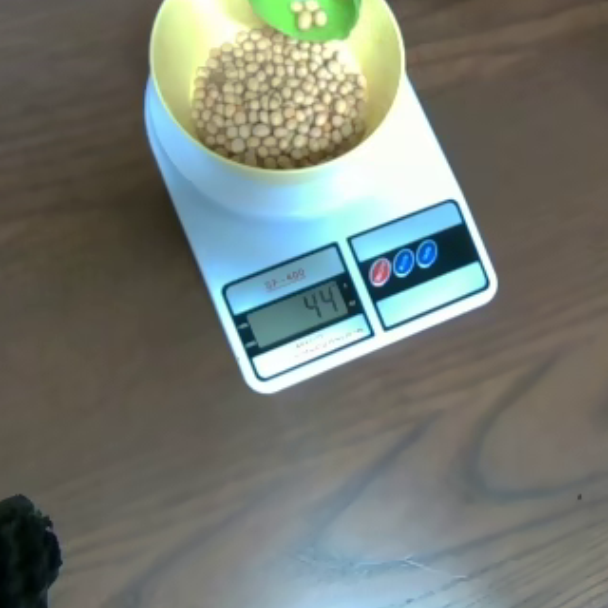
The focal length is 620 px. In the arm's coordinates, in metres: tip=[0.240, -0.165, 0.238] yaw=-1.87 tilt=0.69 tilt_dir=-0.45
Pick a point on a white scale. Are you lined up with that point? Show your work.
White scale: at (341, 257)
Where the gripper would land if lowered straight down: (293, 487)
Gap right in the image ≈ 0.022 m
Gap up in the image ≈ 0.122 m
Image right, in the arm's axes = (cos(yaw), sin(yaw)) = (cos(-1.87), sin(-1.87)) = (-0.295, -0.956)
Image up, in the arm's axes = (-sin(yaw), cos(yaw)) = (0.956, -0.295)
Move = gap right * image right + gap up * image up = 0.022 * (-0.295, -0.956) + 0.122 * (0.956, -0.295) = (0.110, -0.057) m
New position = tip + move = (0.240, -0.165) + (0.110, -0.057) = (0.350, -0.222) m
Length of the move = sqrt(0.110^2 + (-0.057)^2) = 0.124 m
Lined up (within 0.02 m)? 0.124 >= 0.02, so no
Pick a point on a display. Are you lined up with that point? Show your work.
Display: at (316, 306)
Where the gripper would land if lowered straight down: (293, 487)
Gap right in the image ≈ 0.009 m
Gap up in the image ≈ 0.095 m
Image right, in the arm's axes = (cos(yaw), sin(yaw)) = (cos(-1.87), sin(-1.87)) = (-0.295, -0.956)
Image up, in the arm's axes = (-sin(yaw), cos(yaw)) = (0.956, -0.295)
Move = gap right * image right + gap up * image up = 0.009 * (-0.295, -0.956) + 0.095 * (0.956, -0.295) = (0.088, -0.037) m
New position = tip + move = (0.240, -0.165) + (0.088, -0.037) = (0.328, -0.202) m
Length of the move = sqrt(0.088^2 + (-0.037)^2) = 0.095 m
Lined up (within 0.02 m)? 0.095 >= 0.02, so no
